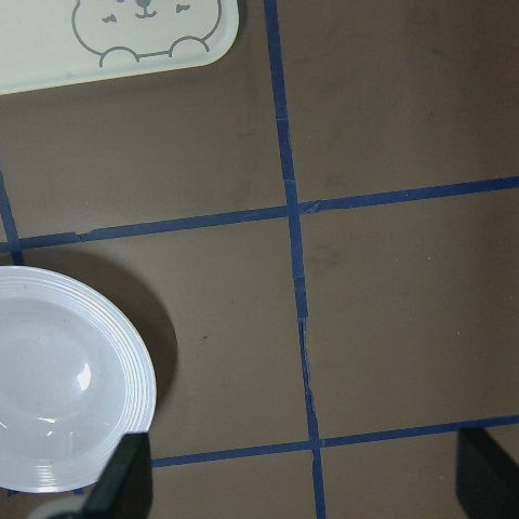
Prompt: left or right to line up w/ the white round plate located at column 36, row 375? Format: JSON
Response: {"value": "left"}

Prompt: How far does the hand need to go straight ahead to be even with the white round plate? Give it in centimetres. Format: JSON
Response: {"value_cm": 30.0}

